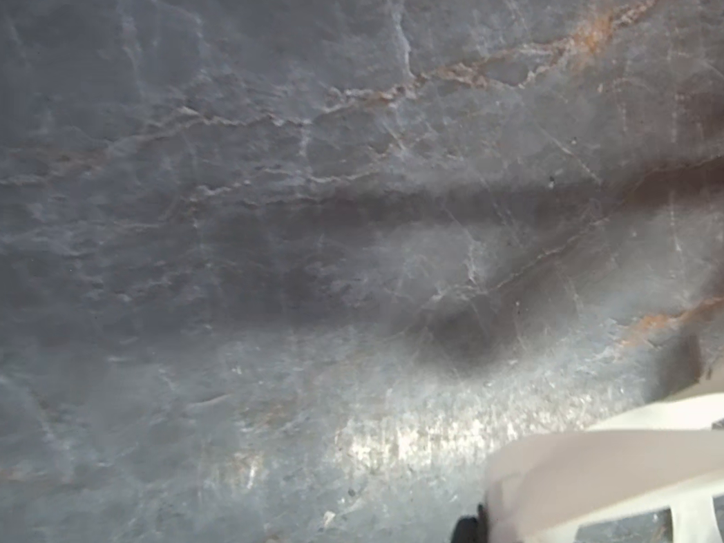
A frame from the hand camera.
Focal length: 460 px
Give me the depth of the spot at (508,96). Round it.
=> Roughly 6 inches.
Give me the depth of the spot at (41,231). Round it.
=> Roughly 6 inches.
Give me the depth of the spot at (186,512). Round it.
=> Roughly 6 inches.
